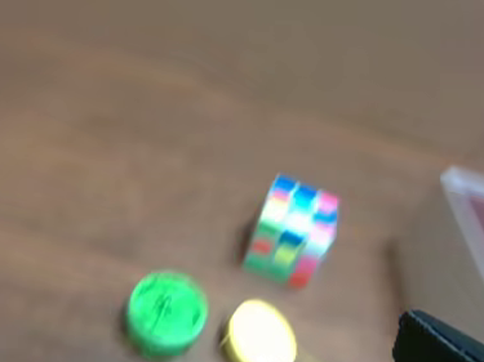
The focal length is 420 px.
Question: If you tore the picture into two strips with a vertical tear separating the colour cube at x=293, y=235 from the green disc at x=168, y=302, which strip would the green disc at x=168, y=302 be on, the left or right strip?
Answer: left

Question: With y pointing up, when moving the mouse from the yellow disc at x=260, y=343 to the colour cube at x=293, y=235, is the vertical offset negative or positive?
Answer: positive

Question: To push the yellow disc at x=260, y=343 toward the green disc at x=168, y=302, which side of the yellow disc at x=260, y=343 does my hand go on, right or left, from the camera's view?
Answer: right

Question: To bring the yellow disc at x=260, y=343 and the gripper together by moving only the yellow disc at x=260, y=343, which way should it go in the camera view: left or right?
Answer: left

